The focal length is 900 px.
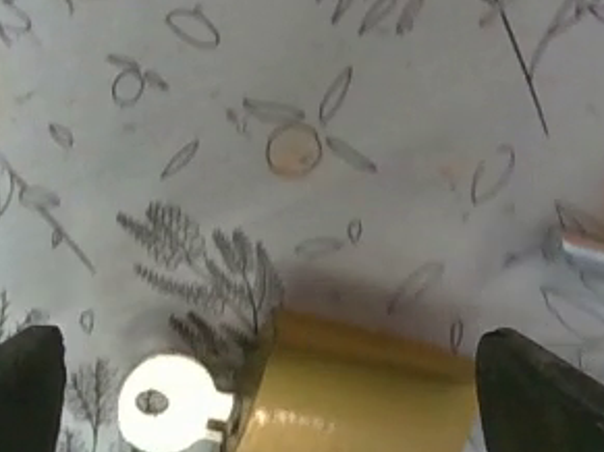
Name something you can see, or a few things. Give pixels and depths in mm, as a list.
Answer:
- brass padlock (341, 432): 152 mm
- tiny bare metal key (171, 407): 159 mm

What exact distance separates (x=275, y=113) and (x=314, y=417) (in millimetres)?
51

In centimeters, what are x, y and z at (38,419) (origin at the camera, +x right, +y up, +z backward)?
(-4.0, -2.9, -13.4)

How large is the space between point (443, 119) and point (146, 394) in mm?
71

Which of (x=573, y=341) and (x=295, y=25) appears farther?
(x=573, y=341)

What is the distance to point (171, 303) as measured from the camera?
6.25 inches

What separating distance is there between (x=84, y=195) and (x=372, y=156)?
0.048 meters

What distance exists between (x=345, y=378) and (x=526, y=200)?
0.043m

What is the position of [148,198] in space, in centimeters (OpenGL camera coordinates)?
(-2.6, 0.5, -14.8)

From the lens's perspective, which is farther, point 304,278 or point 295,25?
point 304,278

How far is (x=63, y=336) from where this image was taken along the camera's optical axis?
0.526 feet

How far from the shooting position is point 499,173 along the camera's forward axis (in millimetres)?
151

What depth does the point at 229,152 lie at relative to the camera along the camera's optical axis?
0.478 feet

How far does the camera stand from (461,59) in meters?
0.141

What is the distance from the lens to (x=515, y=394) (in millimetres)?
127

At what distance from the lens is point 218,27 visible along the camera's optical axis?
136 millimetres

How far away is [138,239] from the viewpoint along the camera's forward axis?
0.152 m
